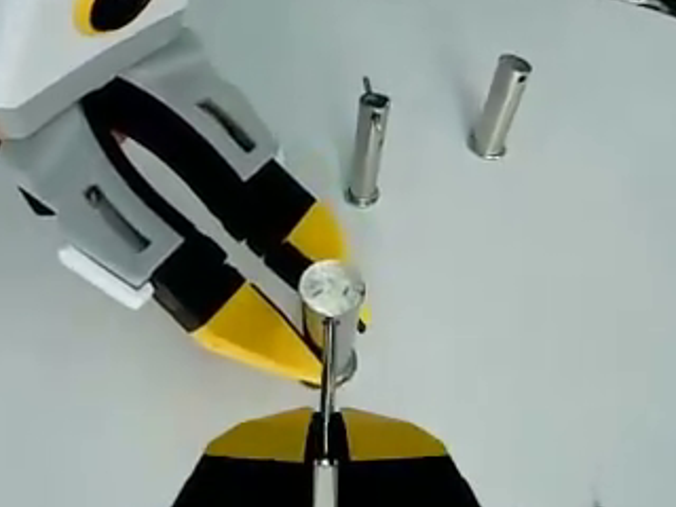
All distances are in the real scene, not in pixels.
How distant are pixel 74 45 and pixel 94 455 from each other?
0.15 metres

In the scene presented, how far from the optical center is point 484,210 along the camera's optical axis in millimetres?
238

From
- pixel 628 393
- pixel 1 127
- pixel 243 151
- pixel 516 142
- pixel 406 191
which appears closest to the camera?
pixel 1 127

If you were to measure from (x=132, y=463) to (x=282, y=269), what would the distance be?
0.324 feet

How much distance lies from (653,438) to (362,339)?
15.7cm

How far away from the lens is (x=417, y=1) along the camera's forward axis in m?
0.40

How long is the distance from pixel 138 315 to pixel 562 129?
11.81 inches

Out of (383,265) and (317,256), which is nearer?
(317,256)

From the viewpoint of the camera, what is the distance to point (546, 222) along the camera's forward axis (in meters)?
0.24

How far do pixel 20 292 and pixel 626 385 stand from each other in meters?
0.30

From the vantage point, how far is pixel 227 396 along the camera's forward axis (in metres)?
0.17

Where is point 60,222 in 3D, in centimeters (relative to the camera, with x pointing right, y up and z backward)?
(-8.0, 0.7, -11.1)

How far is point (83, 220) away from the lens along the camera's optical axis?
115 mm

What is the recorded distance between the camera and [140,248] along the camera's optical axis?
0.12m

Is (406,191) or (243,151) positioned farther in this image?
(406,191)

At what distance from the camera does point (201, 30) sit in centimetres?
33.8

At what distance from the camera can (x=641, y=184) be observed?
26.6 cm

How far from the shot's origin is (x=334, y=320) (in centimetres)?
12.6

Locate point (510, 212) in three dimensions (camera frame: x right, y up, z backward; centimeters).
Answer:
(9.7, 2.2, -23.8)

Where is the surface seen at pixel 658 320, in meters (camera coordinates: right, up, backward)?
(0.180, -0.041, -0.203)

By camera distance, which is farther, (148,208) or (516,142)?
(516,142)

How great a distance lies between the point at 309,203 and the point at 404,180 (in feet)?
0.34

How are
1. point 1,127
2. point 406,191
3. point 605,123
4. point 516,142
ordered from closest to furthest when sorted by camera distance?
1. point 1,127
2. point 406,191
3. point 516,142
4. point 605,123
